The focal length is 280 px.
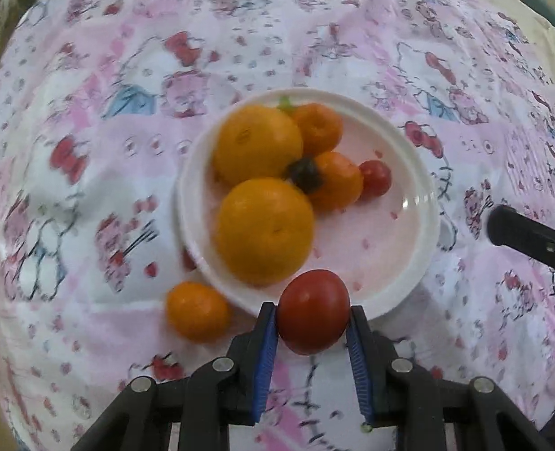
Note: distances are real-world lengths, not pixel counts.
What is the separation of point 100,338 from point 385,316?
0.21 meters

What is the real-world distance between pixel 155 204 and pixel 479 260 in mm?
292

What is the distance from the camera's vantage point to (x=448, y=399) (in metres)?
0.06

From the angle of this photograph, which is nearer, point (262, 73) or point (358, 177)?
point (358, 177)

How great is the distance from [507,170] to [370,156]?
195 mm

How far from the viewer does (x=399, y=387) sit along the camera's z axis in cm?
6.5

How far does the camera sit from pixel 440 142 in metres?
0.24

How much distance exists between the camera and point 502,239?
0.367 feet

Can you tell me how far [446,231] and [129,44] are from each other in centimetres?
38.6

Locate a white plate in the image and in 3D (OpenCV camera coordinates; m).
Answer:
(417,242), at (0.107, 0.012, 0.194)

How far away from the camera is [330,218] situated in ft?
0.70

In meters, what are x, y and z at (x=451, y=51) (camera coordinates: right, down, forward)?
(0.253, -0.275, 0.299)

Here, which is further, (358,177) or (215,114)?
(215,114)

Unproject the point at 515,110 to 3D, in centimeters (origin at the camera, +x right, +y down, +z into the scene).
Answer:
(35.0, -18.7, 27.6)

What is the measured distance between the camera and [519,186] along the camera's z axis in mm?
244

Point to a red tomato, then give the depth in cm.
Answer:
(313, 316), 10.3 cm

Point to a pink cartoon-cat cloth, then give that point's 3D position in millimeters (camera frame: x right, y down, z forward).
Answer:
[84,143], at (-164, -71, 185)

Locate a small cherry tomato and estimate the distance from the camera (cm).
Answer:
[375, 178], 20.5 cm

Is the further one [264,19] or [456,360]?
[264,19]

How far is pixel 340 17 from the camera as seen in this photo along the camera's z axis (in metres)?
0.27

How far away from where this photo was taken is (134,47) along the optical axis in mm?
233
